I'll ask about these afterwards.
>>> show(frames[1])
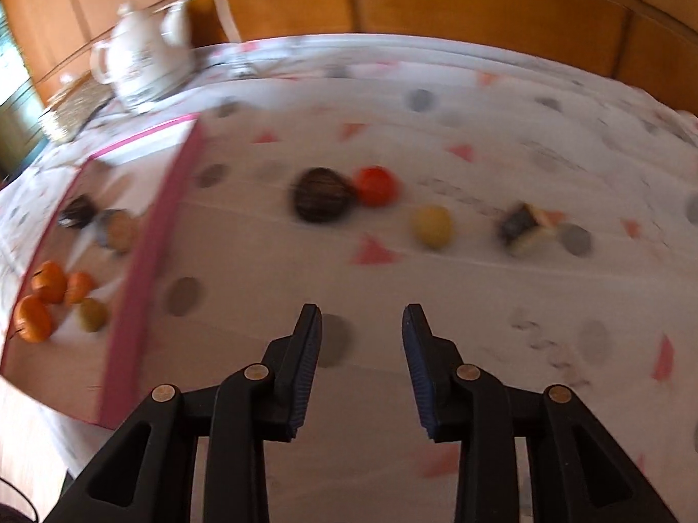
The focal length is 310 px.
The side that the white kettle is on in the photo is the left.
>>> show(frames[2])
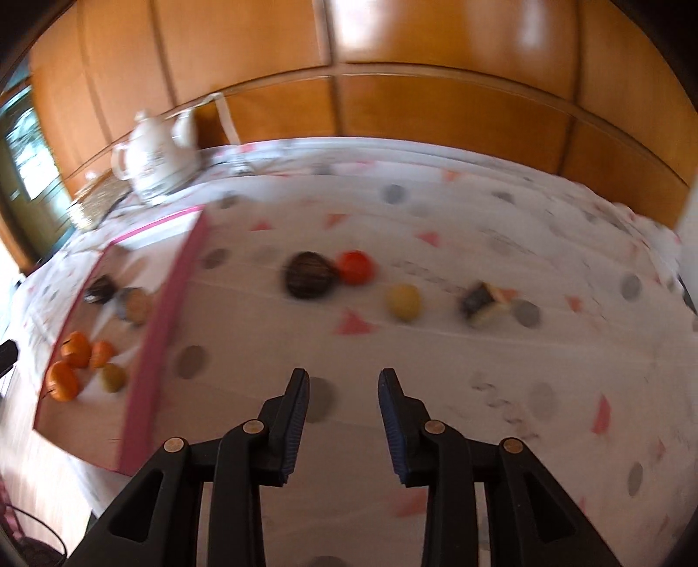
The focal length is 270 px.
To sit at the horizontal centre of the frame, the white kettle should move right.
